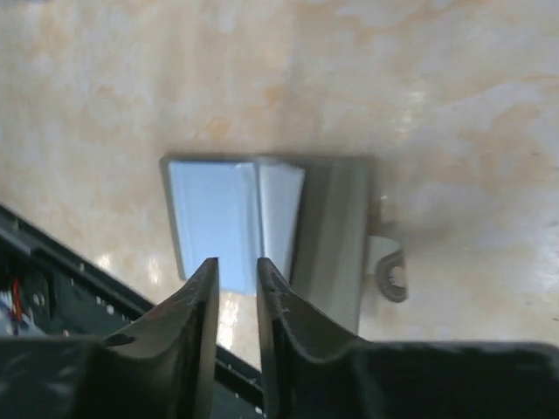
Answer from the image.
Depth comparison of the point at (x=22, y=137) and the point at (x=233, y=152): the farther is the point at (x=22, y=137).
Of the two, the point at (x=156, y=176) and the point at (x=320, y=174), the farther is the point at (x=156, y=176).
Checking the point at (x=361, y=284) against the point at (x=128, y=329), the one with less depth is the point at (x=128, y=329).
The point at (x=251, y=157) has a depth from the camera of 9.8 in.
